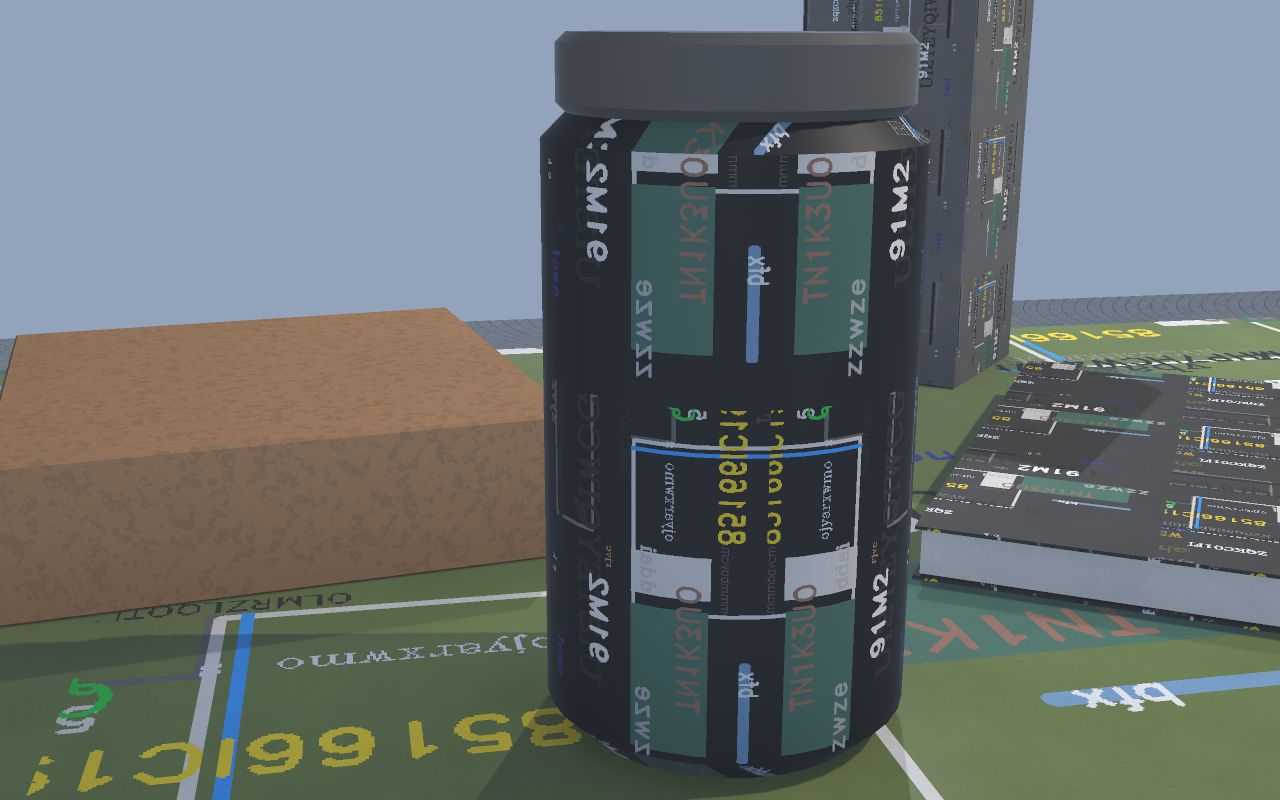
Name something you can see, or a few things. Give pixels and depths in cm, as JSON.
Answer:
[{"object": "jar", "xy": [731, 390], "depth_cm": 25.1}]

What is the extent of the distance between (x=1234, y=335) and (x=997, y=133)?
0.187 m

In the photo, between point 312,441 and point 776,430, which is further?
point 312,441

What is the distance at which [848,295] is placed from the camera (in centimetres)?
25.1

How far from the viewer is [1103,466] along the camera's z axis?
0.424m

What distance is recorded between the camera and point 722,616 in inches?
10.31

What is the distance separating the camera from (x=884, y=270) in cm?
25.6

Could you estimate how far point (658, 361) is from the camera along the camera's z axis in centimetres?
25.3

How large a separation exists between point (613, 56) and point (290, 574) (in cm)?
18.0

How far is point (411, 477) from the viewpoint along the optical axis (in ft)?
1.217

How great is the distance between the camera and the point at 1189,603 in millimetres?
352

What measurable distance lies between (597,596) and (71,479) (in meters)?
0.147

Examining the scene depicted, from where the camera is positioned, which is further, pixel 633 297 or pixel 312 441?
pixel 312 441

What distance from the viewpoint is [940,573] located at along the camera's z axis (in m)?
0.376

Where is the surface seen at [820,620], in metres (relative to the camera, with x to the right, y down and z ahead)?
(0.034, 0.041, 0.266)

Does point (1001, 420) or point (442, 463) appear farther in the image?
point (1001, 420)

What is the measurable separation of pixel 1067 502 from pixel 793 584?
6.23 inches

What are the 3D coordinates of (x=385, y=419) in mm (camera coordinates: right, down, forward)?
(-67, 5, 376)
